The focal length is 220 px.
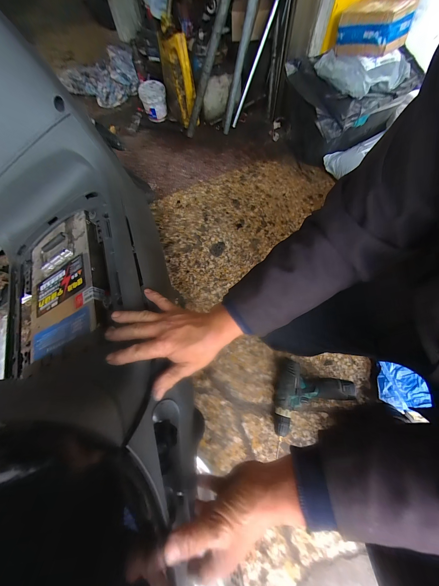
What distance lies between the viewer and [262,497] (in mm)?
233

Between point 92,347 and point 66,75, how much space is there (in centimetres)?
173.7

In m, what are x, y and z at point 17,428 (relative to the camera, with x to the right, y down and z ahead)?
(-0.165, 0.110, 0.180)

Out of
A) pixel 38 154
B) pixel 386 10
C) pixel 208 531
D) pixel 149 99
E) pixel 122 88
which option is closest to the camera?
pixel 208 531

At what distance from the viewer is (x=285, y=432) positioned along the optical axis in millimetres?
566

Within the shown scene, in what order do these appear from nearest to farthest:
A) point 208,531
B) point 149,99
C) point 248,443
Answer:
point 208,531
point 248,443
point 149,99

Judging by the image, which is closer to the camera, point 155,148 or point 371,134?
point 371,134

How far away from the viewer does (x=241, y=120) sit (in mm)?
1095

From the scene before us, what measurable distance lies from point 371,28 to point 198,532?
1.26 meters

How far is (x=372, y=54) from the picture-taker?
717 mm

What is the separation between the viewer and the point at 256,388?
0.65 metres

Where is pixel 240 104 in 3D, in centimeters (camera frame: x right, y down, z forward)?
(10.1, -88.7, 104.0)

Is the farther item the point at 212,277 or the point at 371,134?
the point at 371,134

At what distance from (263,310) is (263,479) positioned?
0.19 metres

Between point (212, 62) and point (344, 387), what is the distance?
129.3cm

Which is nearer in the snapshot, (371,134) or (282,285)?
(282,285)

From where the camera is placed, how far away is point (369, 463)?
0.22 meters

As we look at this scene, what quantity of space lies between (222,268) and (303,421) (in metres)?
0.53

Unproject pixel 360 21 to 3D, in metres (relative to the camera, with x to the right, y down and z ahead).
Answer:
(0.449, -0.862, 0.702)

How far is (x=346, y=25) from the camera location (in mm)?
727

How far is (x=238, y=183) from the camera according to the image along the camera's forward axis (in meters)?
0.95

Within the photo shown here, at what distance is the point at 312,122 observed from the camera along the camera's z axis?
743 mm

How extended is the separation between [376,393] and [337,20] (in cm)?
125.2
